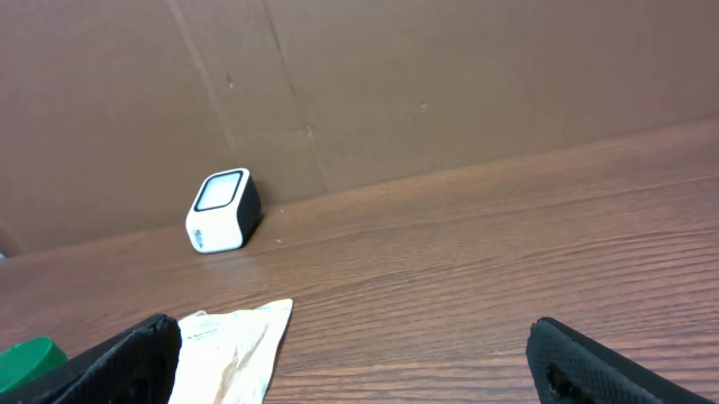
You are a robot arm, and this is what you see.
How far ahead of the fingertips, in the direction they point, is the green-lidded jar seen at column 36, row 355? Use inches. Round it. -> about 6 inches
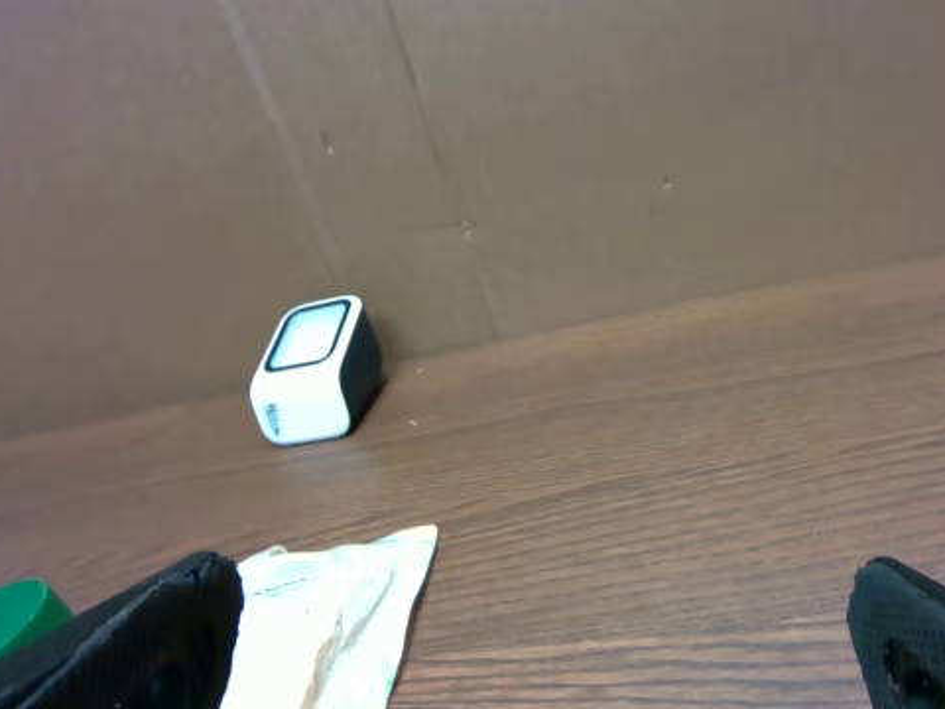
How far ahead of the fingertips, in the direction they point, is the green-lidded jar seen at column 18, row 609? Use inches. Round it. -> about 6 inches
